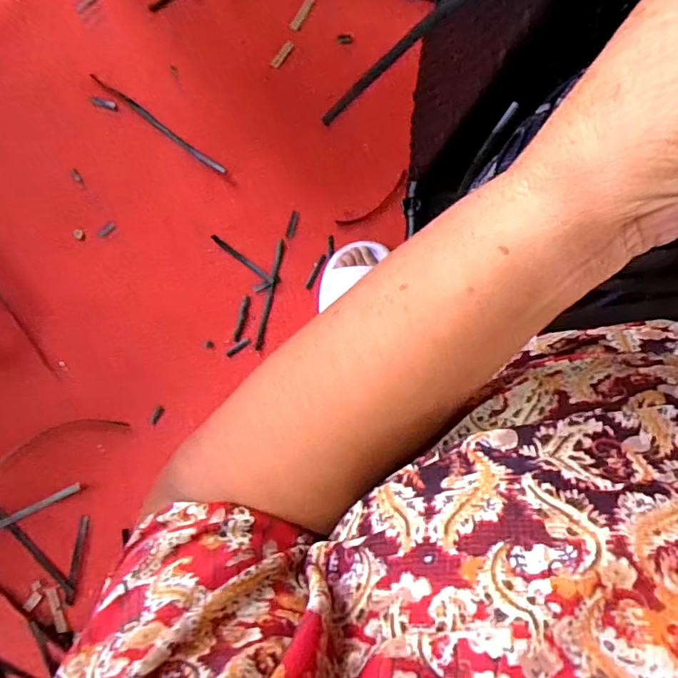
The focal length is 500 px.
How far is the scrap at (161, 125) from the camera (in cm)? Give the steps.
Endpoints: (91, 74), (226, 175)
True span ≈ 24.7 cm
Span in pixels = √((226 - 91)² + (175 - 74)²) = 169 px
Depth = focal length × true span / span in pixels = 500 × 24.7 / 169 = 73.1 cm
